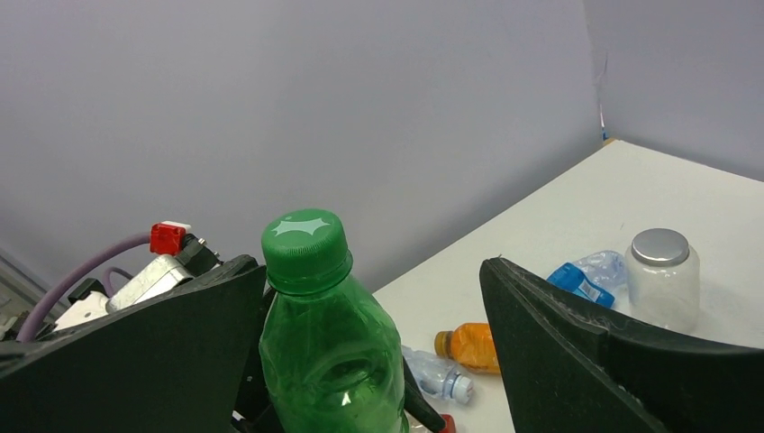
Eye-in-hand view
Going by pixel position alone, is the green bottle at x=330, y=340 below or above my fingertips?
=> Below.
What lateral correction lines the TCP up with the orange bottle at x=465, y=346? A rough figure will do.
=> Right: 122 mm.
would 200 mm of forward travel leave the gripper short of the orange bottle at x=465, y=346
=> No.
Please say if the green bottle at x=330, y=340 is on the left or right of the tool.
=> Left.
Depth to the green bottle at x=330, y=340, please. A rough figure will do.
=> 144 mm.
